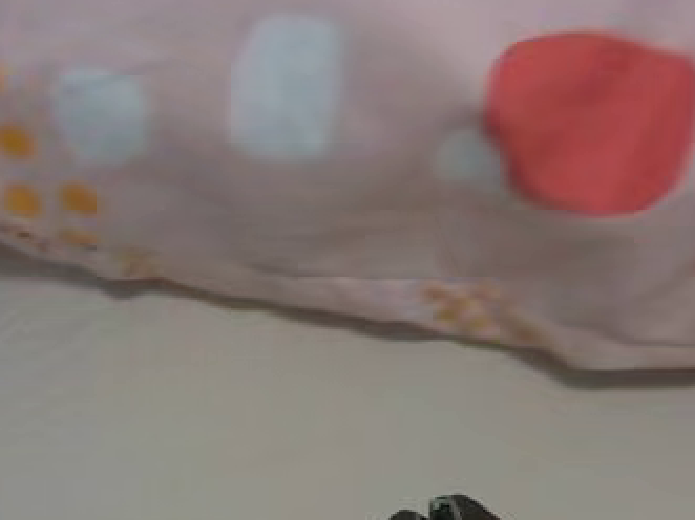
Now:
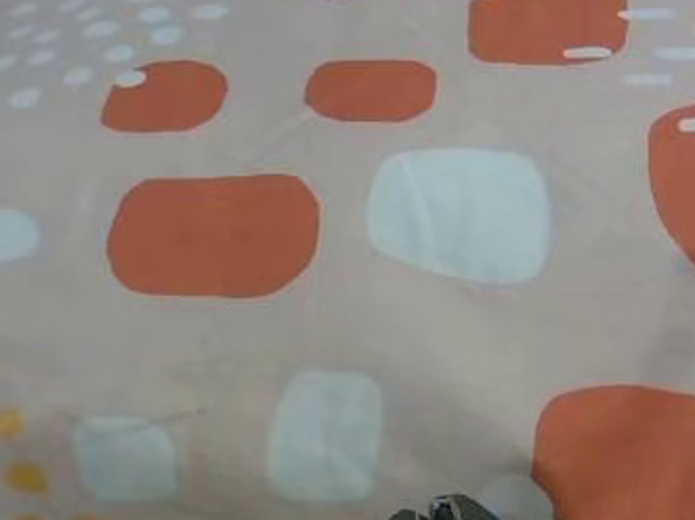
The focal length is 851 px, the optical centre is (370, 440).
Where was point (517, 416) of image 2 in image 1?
[470, 65]
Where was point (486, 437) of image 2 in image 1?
[439, 87]
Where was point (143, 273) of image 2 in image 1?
out of view
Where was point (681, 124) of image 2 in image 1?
out of view
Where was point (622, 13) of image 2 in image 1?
out of view
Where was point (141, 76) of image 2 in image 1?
out of view
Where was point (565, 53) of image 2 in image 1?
out of view
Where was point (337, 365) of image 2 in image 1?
[297, 11]
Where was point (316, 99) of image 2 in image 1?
out of view
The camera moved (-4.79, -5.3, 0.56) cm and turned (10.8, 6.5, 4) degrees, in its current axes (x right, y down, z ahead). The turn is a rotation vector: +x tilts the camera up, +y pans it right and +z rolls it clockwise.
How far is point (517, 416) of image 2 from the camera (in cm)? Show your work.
Match in image 1: (470, 65)
Lens distortion: small
Corrected for the turn = (470, 65) rotated by (-10.8, -6.5, -4) degrees = (350, 243)
Shift in y = 243 − 416 = -173 px
Pixels from centre = 243 − 440 = -197 px
Depth = (focal length × move down − pixels from centre × move ahead) / shift = (851 × (-5.3) − (-197) × 0.56) / (-173) = (-4510.3 − (-110.32)) / (-173) = -4399.98 / (-173) = 25.4 cm
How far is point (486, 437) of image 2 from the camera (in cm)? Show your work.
Match in image 1: (439, 87)
Lens distortion: small
Corrected for the turn = (439, 87) rotated by (-10.8, -6.5, -4) degrees = (323, 263)
Shift in y = 263 − 437 = -174 px
Pixels from centre = 263 − 440 = -177 px
Depth = (focal length × move down − pixels from centre × move ahead) / shift = (851 × (-5.3) − (-177) × 0.56) / (-174) = (-4510.3 − (-99.12)) / (-174) = -4411.18 / (-174) = 25.4 cm
